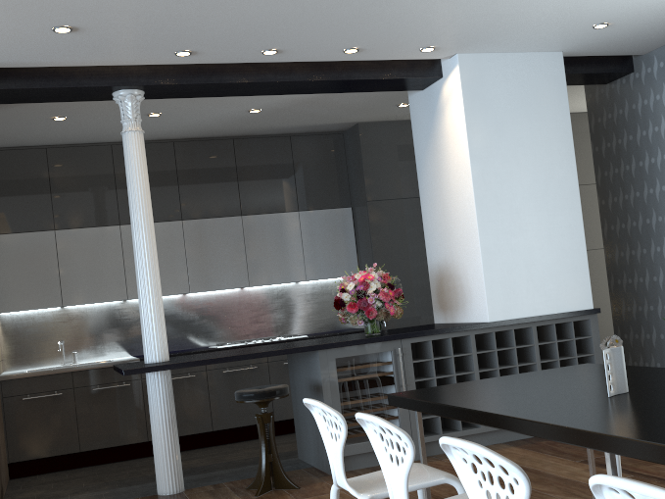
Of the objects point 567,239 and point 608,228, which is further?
point 608,228

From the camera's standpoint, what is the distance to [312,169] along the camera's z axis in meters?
9.05

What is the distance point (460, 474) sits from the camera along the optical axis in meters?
2.45

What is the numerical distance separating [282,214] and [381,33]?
3.26m

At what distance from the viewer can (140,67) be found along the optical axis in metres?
6.20

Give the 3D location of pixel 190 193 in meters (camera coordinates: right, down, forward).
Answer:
(-1.41, -0.55, 8.64)

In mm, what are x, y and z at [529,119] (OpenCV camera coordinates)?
(1541, -1018, 6813)

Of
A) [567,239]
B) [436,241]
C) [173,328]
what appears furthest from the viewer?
[173,328]

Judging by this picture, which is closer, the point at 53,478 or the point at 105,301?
the point at 53,478

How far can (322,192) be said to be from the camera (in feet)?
29.7

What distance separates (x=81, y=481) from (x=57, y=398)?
3.13 feet

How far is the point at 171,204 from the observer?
8572 millimetres

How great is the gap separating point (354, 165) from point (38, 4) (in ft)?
15.3

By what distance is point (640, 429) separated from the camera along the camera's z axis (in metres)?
2.65

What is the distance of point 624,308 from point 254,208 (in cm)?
371

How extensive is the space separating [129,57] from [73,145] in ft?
8.98

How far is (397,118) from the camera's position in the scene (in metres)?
8.85

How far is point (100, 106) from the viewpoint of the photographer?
7054 mm

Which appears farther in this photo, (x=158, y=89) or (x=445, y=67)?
(x=445, y=67)

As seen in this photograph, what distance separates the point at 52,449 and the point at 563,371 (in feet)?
16.3

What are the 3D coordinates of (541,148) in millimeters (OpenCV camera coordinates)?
(1636, -790, 6821)

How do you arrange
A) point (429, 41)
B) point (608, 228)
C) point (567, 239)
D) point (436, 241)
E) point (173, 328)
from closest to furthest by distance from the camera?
point (429, 41)
point (567, 239)
point (436, 241)
point (608, 228)
point (173, 328)

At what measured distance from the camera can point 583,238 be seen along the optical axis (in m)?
6.87
